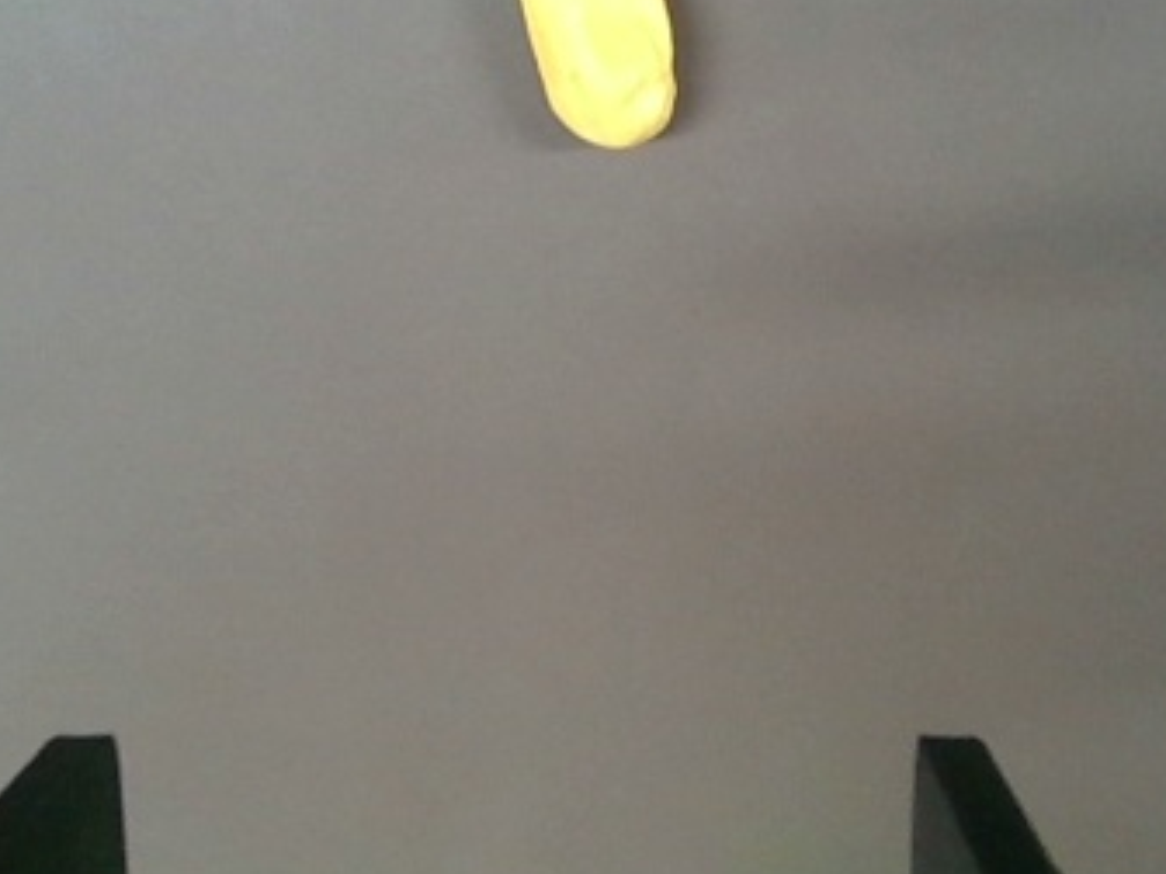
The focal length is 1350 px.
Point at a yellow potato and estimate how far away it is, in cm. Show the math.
Location: (598, 19)
Edges: (532, 46), (665, 8)
Size in pixels = √((665 - 532)² + (46 - 8)²) = 138 px
Real size ≈ 5.3 cm
Depth = focal length · real size / size in pixels = 1350 · 5.3 / 138 = 51.8 cm
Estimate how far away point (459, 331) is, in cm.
58.8
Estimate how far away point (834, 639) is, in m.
0.623
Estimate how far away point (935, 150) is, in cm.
55.8
